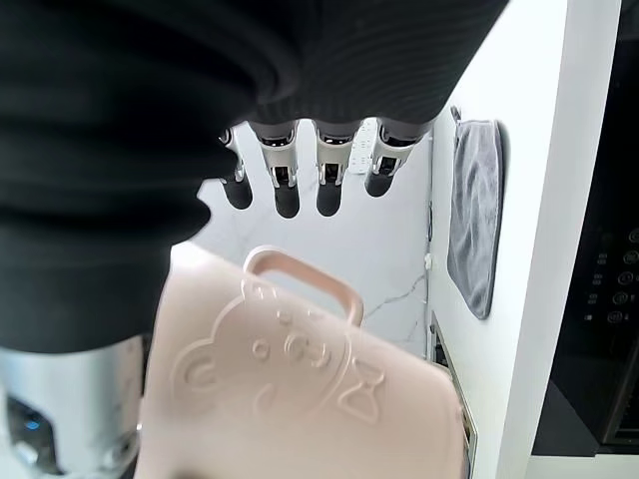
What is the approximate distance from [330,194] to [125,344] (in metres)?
0.16

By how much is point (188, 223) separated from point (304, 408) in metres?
0.08

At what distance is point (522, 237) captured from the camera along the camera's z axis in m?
0.37

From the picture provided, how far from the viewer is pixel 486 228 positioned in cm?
47.2

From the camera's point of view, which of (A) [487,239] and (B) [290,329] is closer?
(B) [290,329]

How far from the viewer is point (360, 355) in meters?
0.13

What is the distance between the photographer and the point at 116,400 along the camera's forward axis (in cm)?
6.8

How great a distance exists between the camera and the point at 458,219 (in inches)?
24.34

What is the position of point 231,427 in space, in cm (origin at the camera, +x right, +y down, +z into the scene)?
(-2.4, 5.8, 10.8)

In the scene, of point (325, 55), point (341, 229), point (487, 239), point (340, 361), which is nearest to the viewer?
point (325, 55)

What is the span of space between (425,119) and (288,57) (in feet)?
0.17

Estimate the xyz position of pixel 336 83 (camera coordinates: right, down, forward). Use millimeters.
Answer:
(8, -41, 73)

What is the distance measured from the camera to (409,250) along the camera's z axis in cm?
94.8

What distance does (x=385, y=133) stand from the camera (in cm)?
12.9

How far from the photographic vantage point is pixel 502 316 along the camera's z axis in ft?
1.40

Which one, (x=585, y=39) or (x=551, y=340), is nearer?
(x=585, y=39)

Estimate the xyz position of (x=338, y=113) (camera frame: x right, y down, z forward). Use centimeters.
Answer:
(1.0, -4.0, 8.6)

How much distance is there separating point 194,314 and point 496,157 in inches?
18.11

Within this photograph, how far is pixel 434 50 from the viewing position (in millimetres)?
66

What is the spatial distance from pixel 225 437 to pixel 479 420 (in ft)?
1.81

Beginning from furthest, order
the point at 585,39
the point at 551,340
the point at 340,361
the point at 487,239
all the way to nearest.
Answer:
the point at 487,239 > the point at 551,340 > the point at 585,39 > the point at 340,361

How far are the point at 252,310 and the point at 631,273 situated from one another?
47.3cm

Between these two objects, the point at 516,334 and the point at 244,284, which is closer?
the point at 244,284
